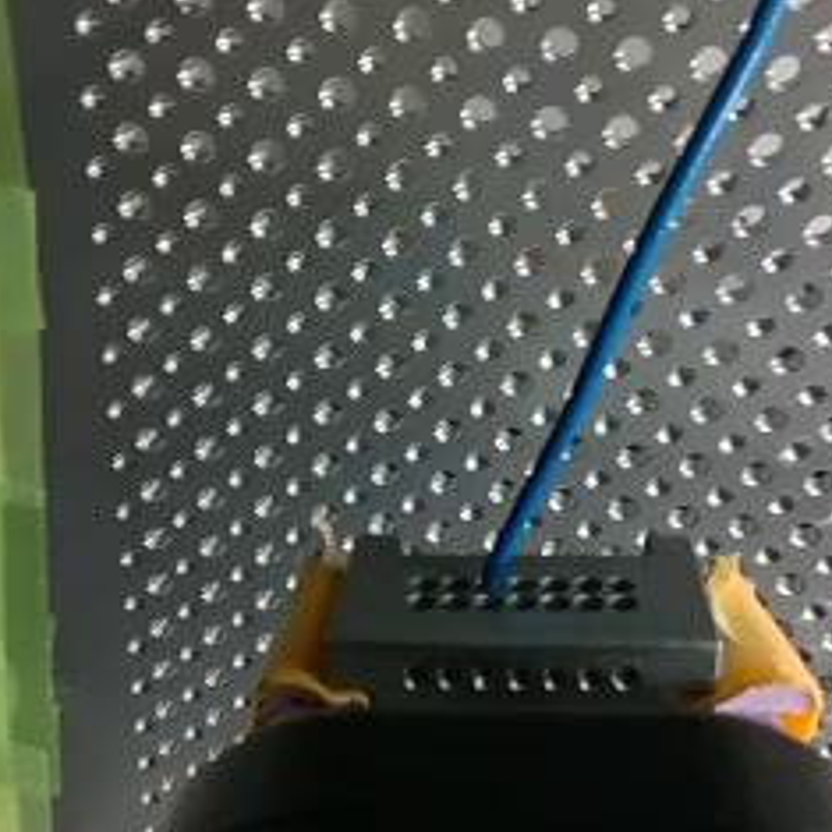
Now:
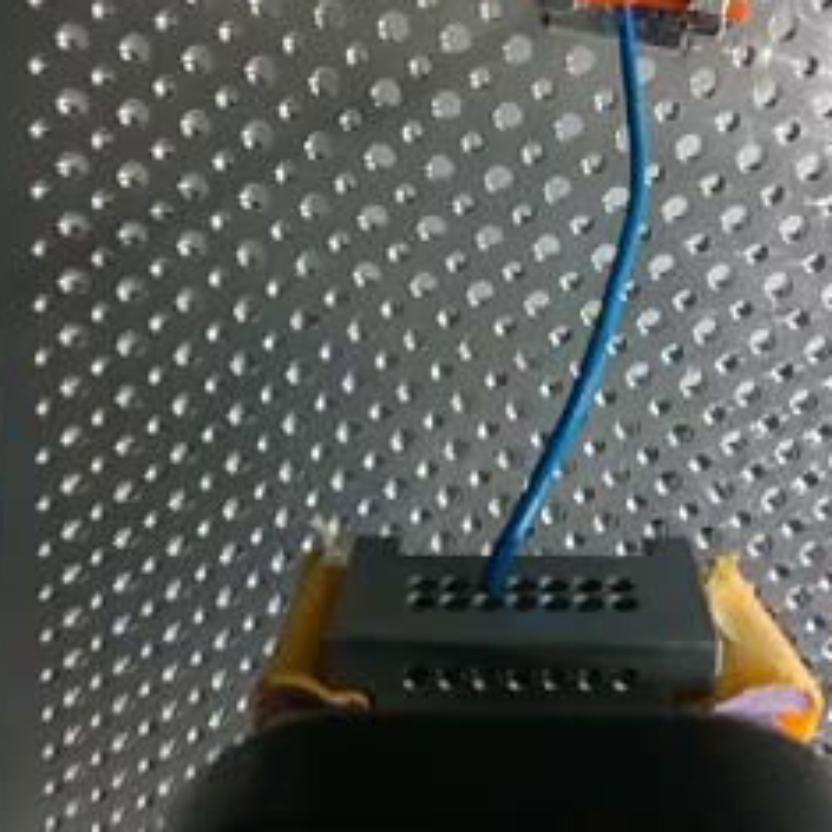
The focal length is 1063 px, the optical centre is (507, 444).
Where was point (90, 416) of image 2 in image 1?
[155, 247]
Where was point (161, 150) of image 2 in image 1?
out of view
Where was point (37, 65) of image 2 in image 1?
out of view
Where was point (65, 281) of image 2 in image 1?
[116, 73]
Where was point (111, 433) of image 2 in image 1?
[181, 269]
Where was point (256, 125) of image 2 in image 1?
out of view
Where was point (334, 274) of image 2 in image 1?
[444, 48]
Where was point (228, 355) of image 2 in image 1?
[315, 164]
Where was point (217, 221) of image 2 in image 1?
out of view
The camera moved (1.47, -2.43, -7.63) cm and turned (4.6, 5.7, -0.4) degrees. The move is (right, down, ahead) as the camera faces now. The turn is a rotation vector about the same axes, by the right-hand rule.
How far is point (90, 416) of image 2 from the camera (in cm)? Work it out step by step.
In image 1: (155, 247)
Lens distortion: small
Corrected for the turn = (155, 247) rotated by (-4.6, -5.7, 0.4) degrees = (39, 325)
Parallax in y = 325 - 416 = -91 px
Pixels from centre = 325 - 444 = -119 px
Depth = (focal length * move down - pixels from centre * move ahead) / parallax = (1063 * (-2.43) - (-119) * (-7.63)) / (-91) = (-2583.09 - 907.97) / (-91) = -3491.06 / (-91) = 38.4 cm
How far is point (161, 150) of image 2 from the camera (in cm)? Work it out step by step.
In image 1: out of view, so can't triangulate
Depth by eye ~ 35.4 cm
